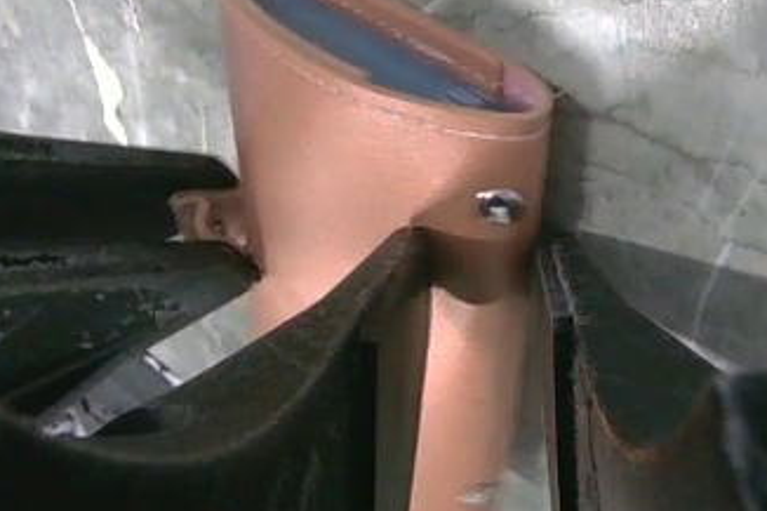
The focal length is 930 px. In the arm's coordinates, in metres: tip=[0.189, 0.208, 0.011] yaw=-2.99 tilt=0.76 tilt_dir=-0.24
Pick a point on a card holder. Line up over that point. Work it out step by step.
Card holder: at (379, 123)
Where the gripper would land: (501, 239)
Offset right in the image ~ -0.014 m
Offset up in the image ~ 0.022 m
Image right, in the arm's axes = (cos(yaw), sin(yaw)) = (cos(-2.99), sin(-2.99)) = (-0.989, -0.151)
Image up, in the arm's axes = (-sin(yaw), cos(yaw)) = (0.151, -0.989)
Move = offset right * image right + offset up * image up = -0.014 * (-0.989, -0.151) + 0.022 * (0.151, -0.989) = (0.017, -0.020) m
Goal = tip + move = (0.189, 0.208) + (0.017, -0.020) = (0.206, 0.188) m
Length of the move = sqrt(0.017**2 + (-0.020)**2) = 0.026 m
Already lined up (within 0.02 m)? 0.026 >= 0.02, so no
